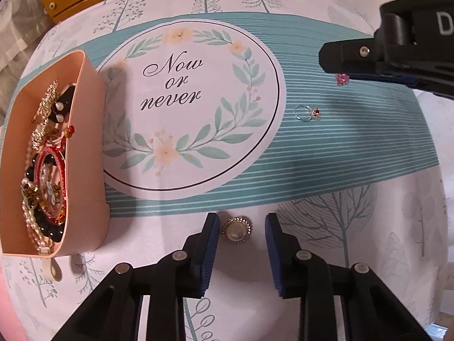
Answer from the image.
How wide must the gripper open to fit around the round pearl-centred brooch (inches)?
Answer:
0.8 inches
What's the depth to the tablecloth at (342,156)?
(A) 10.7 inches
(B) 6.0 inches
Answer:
B
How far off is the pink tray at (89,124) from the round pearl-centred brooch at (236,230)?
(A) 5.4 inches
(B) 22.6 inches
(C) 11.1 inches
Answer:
A
